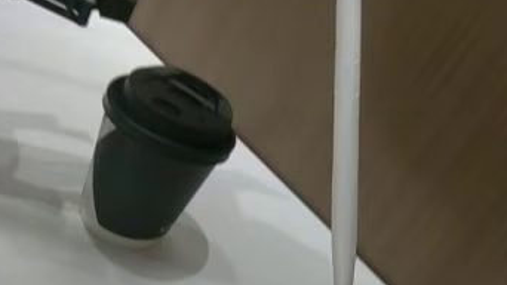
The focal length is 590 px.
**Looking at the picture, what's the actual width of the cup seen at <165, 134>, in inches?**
2.8

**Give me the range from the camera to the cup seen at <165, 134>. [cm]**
34.4

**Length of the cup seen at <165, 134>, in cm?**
11.9

